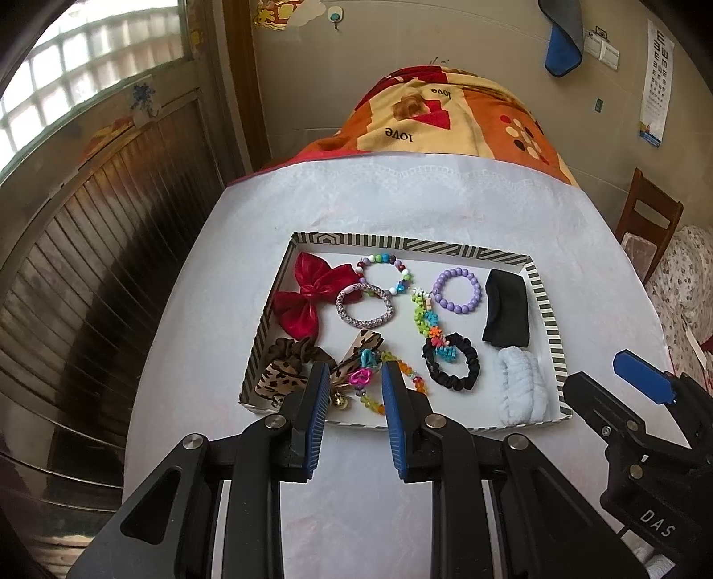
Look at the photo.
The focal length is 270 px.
depth of the orange patterned blanket at (445, 120)
About 44.2 centimeters.
Seen from the camera, which is farther off, the white scrunchie at (521, 392) or the surface at (404, 268)?
The surface at (404, 268).
Check which of the surface at (566, 313) and the leopard scrunchie at (285, 369) is farther from the camera.
The surface at (566, 313).
Work out whether the surface at (206, 234) or the red bow at (308, 295) is the more distant one.
The surface at (206, 234).
Tell me the distance from the viewpoint to the striped-rim tray at (401, 244).
About 34.4 centimeters.
What is the Euclidean distance between the white scrunchie at (521, 392) and the leopard scrunchie at (285, 369)?
About 21.7 centimeters.
